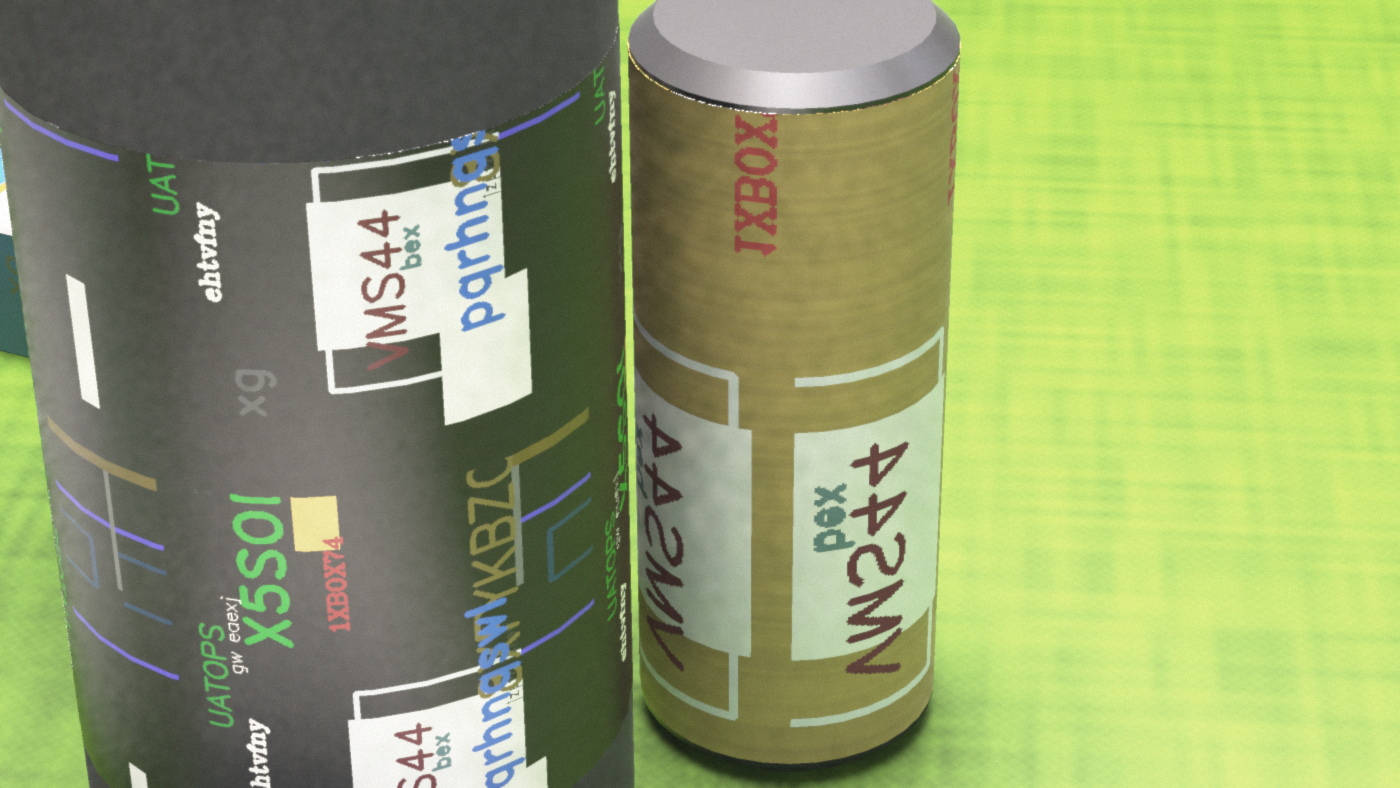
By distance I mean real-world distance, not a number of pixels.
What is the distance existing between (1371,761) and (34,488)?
26.8 cm

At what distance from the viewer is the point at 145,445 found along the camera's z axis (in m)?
0.41

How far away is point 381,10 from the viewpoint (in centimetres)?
37.7

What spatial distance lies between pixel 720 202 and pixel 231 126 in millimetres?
106

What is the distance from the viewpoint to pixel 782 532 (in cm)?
49.6

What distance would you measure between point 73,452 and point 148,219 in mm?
48

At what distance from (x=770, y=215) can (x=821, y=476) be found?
0.05 m

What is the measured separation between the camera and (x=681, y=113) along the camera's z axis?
46.4cm

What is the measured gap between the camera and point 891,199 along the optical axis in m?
0.47

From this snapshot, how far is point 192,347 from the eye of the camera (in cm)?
40.1

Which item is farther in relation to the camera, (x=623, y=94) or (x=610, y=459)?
(x=623, y=94)

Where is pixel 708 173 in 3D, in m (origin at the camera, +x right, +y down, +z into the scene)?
(0.001, -0.034, 0.466)

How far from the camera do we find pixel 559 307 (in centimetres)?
41.7

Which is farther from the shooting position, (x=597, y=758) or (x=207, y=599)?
(x=597, y=758)

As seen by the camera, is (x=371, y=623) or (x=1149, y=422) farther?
(x=1149, y=422)

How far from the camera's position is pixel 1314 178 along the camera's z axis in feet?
2.37

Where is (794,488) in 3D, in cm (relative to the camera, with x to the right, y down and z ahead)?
(1.5, 1.5, 49.1)
